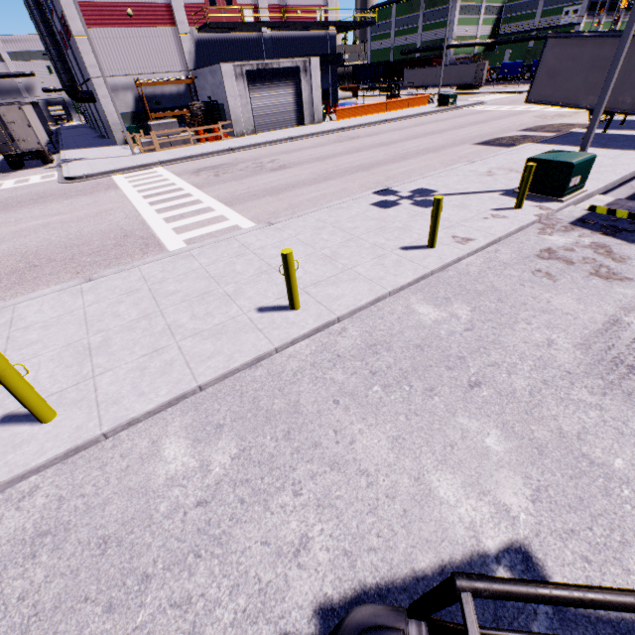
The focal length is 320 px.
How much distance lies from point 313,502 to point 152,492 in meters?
1.86

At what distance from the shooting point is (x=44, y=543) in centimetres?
331

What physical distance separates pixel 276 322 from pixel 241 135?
86.7ft

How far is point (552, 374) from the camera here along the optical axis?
454 cm

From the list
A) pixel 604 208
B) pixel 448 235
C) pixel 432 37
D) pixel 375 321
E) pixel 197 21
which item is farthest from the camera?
pixel 432 37

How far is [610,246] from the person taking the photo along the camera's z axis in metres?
7.35

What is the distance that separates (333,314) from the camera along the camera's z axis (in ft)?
19.2

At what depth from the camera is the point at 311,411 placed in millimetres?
4363

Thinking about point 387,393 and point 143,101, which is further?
point 143,101

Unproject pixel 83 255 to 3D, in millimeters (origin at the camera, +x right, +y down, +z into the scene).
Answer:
(-7135, -1894, 9695)

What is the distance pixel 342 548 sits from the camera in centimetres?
307

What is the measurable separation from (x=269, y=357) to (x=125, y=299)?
12.7ft

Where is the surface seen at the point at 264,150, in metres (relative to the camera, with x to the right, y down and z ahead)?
(-3.72, -11.71, 22.23)

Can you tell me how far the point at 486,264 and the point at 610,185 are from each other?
758 cm

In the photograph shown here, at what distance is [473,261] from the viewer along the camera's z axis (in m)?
7.30

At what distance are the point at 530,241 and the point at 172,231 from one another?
1064 cm

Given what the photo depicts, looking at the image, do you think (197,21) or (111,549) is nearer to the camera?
(111,549)

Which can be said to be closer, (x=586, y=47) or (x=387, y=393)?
(x=387, y=393)

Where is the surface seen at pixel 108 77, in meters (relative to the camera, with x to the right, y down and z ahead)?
(-17.35, -19.90, 26.38)

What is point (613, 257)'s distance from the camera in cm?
695

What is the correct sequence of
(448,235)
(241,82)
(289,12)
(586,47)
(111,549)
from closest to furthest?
(111,549)
(448,235)
(586,47)
(241,82)
(289,12)

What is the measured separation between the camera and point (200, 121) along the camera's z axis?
88.7 feet

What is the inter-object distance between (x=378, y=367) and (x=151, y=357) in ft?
12.3
